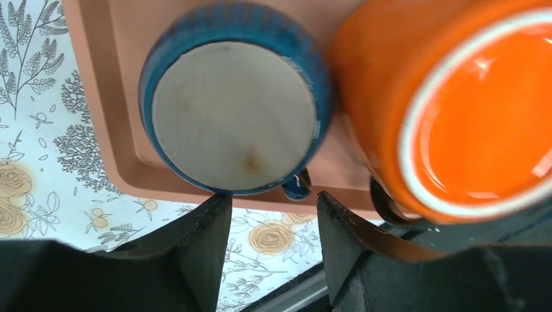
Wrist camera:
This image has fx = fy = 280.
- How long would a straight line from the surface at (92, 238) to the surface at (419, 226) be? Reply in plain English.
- They're about 0.284 m apart.
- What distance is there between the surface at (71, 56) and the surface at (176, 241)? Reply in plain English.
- Around 0.155 m.
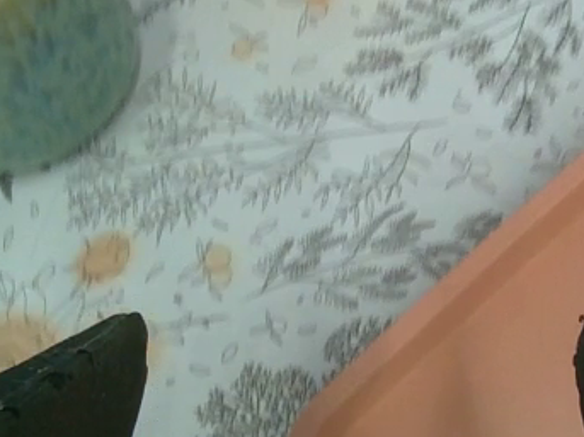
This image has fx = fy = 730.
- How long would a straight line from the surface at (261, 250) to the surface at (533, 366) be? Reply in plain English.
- They're about 0.110 m apart.
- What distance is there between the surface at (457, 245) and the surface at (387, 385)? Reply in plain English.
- Around 0.065 m.
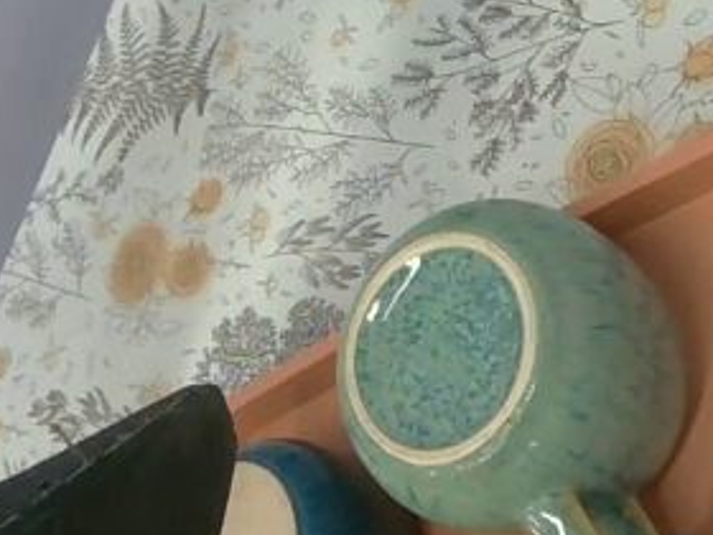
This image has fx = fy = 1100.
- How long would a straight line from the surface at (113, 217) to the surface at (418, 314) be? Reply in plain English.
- They're about 0.330 m apart.
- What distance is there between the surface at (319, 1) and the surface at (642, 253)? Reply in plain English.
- Around 0.254 m.
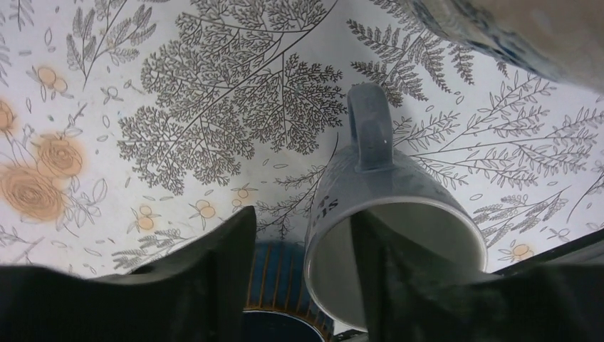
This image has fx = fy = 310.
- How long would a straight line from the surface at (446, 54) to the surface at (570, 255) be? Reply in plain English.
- They're about 0.180 m apart.
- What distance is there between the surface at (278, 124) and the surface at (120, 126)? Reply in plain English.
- Around 0.097 m.
